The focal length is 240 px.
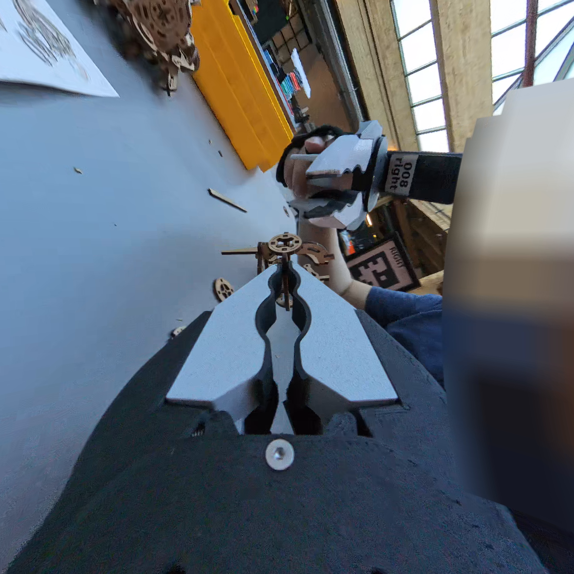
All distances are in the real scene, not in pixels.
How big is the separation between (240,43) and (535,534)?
66.8 cm

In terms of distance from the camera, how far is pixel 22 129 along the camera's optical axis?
12.9cm

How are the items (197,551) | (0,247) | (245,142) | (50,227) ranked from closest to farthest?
(197,551), (0,247), (50,227), (245,142)

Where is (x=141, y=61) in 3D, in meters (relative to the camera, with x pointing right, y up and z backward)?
(-0.166, 0.258, -0.275)

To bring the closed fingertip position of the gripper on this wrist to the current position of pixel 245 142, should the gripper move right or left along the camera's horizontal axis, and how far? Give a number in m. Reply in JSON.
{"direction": "left", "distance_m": 0.077}

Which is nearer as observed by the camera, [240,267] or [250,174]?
[240,267]

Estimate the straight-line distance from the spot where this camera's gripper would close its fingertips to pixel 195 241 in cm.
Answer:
12.2

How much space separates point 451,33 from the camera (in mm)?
3112

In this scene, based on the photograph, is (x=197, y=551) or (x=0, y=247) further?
(x=0, y=247)

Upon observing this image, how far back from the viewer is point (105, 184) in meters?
0.164

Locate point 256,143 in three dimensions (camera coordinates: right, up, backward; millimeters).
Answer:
(-58, 270, -453)

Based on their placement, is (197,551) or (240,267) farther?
(240,267)

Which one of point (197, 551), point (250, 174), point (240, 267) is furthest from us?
point (250, 174)

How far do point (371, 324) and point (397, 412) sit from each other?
3.3 cm

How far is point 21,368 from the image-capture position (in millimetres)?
94

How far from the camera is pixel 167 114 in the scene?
0.921ft

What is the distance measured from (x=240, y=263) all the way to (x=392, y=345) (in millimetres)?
244

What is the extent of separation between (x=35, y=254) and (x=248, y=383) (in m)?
0.122

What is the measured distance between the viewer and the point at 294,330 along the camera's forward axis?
378 mm

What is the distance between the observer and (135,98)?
0.766 ft

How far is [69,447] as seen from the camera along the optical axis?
0.319 feet

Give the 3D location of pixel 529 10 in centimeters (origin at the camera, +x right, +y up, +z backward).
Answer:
(300.1, 342.0, -298.3)

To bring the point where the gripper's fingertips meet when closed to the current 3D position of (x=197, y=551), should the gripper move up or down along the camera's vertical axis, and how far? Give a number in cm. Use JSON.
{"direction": "down", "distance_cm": 5.7}

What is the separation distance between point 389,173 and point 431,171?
4.6cm

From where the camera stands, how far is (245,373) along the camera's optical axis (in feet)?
0.234

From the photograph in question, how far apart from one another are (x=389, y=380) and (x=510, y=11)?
5.904 meters

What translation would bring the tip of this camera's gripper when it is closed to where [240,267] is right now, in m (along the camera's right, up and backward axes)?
(-0.057, 0.010, -0.144)
